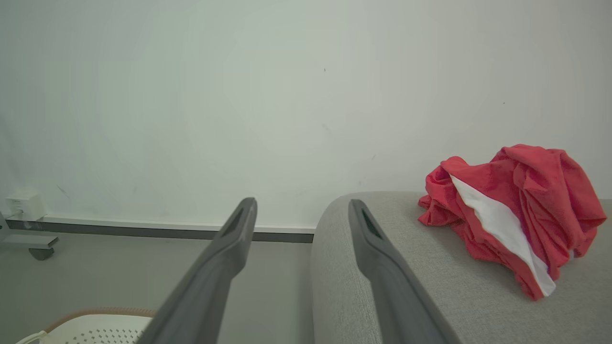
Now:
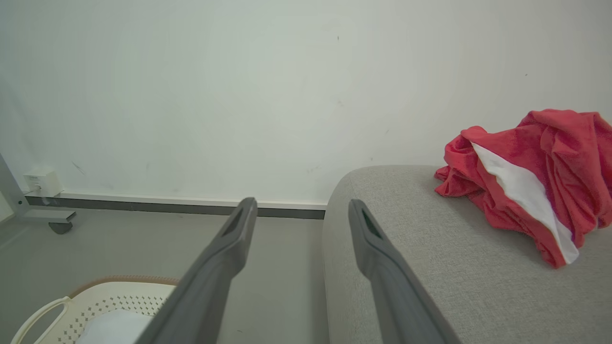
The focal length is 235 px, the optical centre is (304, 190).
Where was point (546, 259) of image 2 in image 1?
[525, 291]
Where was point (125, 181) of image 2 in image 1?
[110, 206]
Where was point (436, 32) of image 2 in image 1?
[416, 65]
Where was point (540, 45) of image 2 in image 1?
[515, 77]
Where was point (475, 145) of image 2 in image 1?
[453, 177]
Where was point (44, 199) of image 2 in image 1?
[25, 223]
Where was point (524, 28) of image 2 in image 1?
[499, 62]
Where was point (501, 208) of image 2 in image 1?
[480, 241]
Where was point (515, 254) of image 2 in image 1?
[495, 286]
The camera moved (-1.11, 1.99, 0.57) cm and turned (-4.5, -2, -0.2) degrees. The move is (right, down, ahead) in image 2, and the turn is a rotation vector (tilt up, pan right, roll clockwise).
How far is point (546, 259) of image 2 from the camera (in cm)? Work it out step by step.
Same point in image 1: (525, 291)
Lens distortion: too large to triangulate
Depth: about 25.6 cm
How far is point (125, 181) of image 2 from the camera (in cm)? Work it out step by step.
Same point in image 1: (110, 206)
Lens distortion: small
With the camera's turn undone = (110, 206) rotated by (4.5, 2, 0.2) degrees = (124, 187)
Shift in y = 187 - 181 = 6 px, too small to triangulate
Depth: about 83.0 cm
